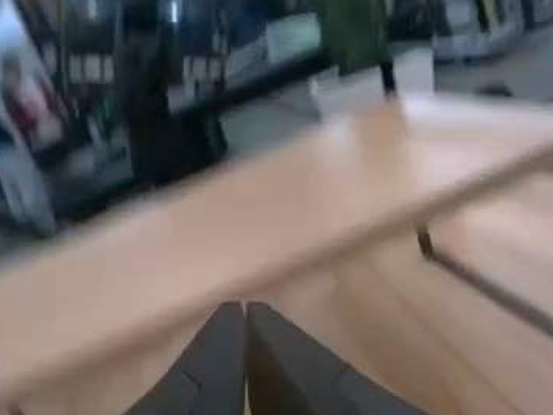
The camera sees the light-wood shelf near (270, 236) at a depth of 10 inches.
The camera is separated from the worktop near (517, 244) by 18 inches.
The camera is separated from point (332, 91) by 23 inches.
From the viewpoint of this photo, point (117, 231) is 14 inches away.
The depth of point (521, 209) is 20 inches.
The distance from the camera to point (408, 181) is 10 inches.
